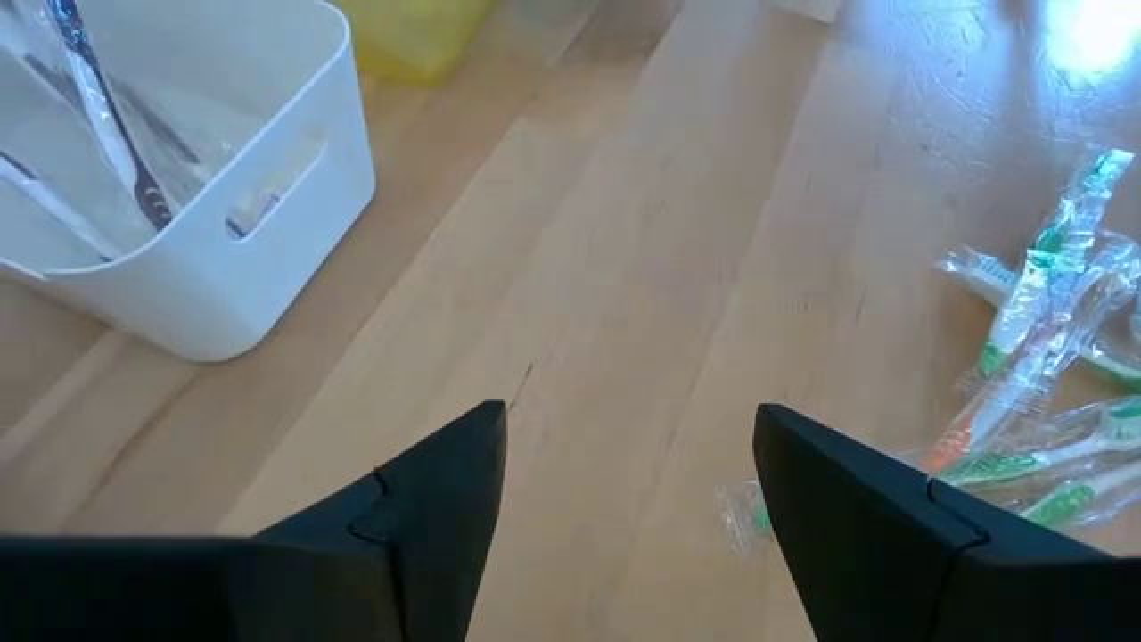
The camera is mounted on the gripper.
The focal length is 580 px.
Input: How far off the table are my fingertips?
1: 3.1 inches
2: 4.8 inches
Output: 2: 4.8 inches
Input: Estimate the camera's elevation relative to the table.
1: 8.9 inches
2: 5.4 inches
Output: 1: 8.9 inches
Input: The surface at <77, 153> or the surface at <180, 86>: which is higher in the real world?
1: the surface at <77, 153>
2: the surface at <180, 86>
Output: 1: the surface at <77, 153>
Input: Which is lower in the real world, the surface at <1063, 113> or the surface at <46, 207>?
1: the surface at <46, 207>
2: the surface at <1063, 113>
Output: 2: the surface at <1063, 113>
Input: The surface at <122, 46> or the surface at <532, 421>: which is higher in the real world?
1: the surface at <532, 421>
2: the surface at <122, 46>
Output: 2: the surface at <122, 46>
